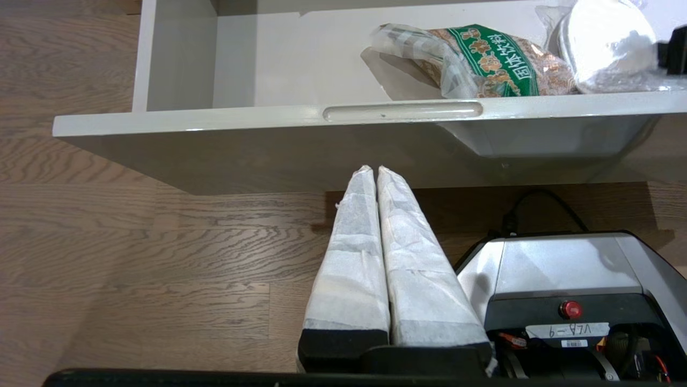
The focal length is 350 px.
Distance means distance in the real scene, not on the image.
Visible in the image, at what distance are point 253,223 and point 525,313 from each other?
615 millimetres

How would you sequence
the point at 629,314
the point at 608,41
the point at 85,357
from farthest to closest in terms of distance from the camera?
1. the point at 85,357
2. the point at 629,314
3. the point at 608,41

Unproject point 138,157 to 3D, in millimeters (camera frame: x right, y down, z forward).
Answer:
(-194, -39, 325)

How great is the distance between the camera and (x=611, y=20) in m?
0.416

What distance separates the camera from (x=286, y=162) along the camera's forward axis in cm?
34.8

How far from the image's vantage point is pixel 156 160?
0.333m

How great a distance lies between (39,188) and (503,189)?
119.7 cm

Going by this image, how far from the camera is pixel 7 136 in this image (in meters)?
0.954

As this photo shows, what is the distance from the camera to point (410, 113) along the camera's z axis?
26.7cm

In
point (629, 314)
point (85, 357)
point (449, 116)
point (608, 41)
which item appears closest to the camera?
point (449, 116)

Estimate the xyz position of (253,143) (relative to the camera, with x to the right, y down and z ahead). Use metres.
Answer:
(-0.078, -0.047, 0.298)

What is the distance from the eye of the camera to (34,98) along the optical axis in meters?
0.975

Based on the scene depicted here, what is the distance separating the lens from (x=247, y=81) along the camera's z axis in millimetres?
506

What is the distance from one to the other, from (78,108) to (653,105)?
121.4cm

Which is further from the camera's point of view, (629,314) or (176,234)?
(176,234)

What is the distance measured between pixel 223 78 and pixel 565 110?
1.434ft

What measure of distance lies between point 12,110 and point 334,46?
1023 millimetres

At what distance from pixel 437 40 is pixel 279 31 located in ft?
0.819

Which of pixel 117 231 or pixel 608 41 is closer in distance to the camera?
pixel 608 41

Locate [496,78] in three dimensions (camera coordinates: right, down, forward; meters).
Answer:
(0.179, -0.142, 0.411)

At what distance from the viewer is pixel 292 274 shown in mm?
837

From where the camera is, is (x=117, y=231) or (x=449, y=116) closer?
(x=449, y=116)

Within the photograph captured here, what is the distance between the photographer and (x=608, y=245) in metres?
0.578
